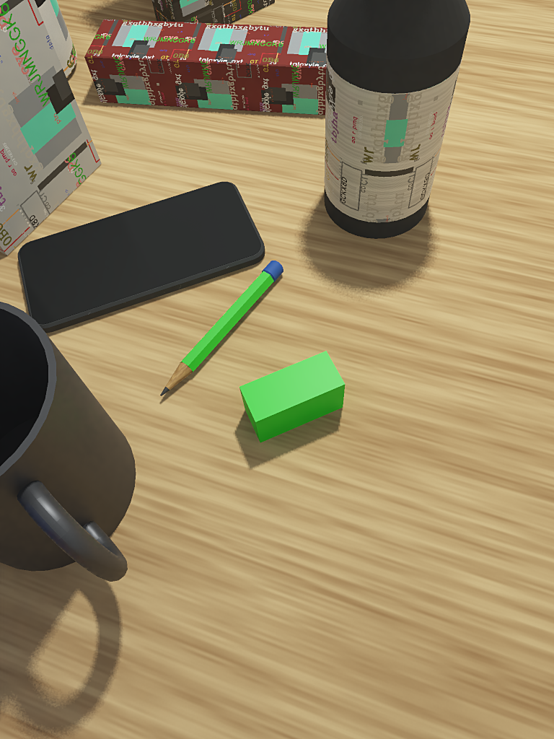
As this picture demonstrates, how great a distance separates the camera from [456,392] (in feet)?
1.042

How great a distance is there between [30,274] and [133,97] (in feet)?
0.576

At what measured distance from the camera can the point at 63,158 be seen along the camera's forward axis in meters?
0.387

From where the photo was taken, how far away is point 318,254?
1.212ft

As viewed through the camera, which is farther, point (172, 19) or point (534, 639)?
point (172, 19)

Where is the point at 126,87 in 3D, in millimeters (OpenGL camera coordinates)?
(-114, 213, -438)

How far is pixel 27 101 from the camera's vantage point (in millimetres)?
345

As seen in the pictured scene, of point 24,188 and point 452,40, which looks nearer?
point 452,40

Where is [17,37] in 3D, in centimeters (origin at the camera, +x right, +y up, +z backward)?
(-14.4, 18.4, -32.1)

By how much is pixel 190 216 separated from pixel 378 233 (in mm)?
123

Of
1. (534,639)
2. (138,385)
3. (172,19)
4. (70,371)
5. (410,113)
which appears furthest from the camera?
(172,19)

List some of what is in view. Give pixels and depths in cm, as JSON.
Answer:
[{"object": "block", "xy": [293, 396], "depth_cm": 29.1}, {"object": "pencil", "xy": [225, 324], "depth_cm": 33.7}]

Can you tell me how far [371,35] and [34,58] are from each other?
199 millimetres

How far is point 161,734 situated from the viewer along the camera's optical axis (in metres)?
0.249

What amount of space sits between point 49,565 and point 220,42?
36.5 centimetres

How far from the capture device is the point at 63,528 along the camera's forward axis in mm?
203

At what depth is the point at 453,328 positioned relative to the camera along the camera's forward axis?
33.7cm

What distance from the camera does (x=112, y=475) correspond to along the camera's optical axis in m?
0.270
